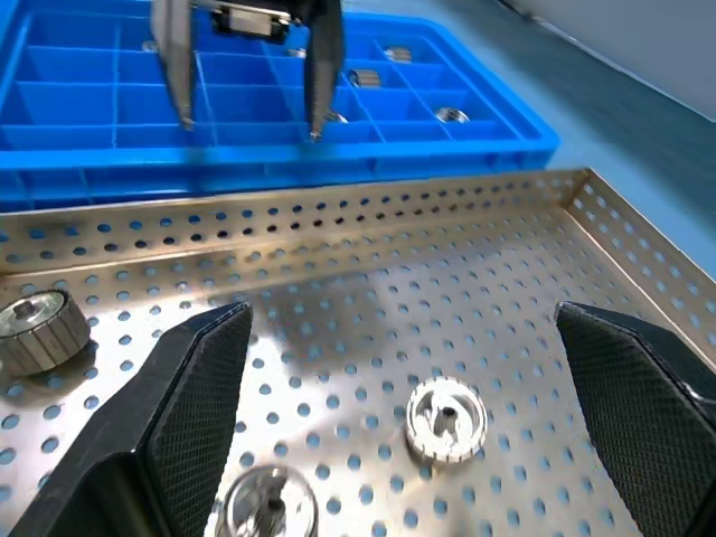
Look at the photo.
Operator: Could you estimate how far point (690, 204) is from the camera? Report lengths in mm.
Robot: 403 mm or so.
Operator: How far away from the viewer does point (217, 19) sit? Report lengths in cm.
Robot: I'd estimate 20.6 cm.
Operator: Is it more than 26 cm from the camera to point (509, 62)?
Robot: Yes.
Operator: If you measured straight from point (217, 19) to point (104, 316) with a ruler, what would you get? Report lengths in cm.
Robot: Looks like 15.3 cm.
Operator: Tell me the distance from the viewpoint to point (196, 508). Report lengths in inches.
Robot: Somewhere near 2.7 in.
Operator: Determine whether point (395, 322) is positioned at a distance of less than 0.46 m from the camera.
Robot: Yes.
